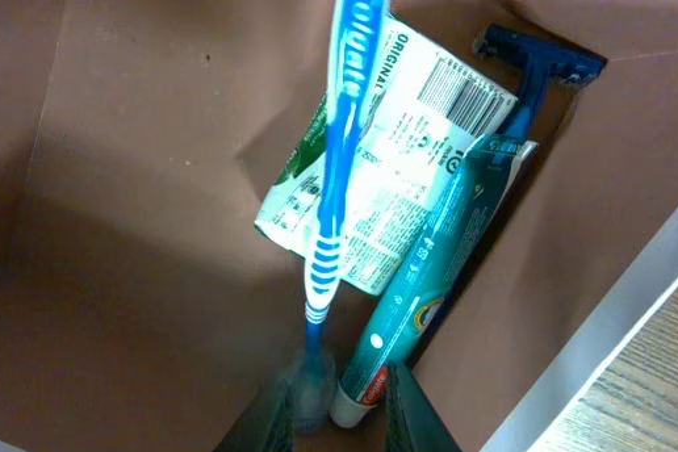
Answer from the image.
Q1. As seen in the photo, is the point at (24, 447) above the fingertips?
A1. No.

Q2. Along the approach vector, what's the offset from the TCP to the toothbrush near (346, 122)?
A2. 5.4 centimetres.

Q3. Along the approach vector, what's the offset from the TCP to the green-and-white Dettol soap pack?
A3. 6.9 centimetres.

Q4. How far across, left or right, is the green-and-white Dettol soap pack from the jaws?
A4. Right 3.7 centimetres.

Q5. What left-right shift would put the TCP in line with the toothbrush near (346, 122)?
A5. Right 0.6 centimetres.

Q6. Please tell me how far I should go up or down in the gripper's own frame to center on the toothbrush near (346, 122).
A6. Up 4.9 centimetres.

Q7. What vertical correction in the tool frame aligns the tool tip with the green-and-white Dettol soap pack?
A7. Up 5.3 centimetres.

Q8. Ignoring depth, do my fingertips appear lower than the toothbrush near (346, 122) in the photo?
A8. Yes.

